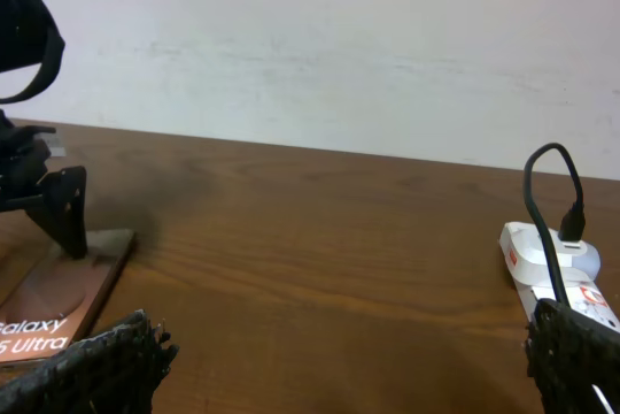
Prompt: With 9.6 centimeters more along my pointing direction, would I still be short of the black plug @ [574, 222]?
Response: yes

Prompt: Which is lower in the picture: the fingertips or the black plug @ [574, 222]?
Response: the fingertips

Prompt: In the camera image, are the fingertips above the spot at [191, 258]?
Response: no

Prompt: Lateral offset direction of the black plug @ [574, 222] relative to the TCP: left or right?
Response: right

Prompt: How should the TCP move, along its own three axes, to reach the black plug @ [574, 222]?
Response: right: 21.2 centimeters, down: 7.8 centimeters, forward: 22.0 centimeters

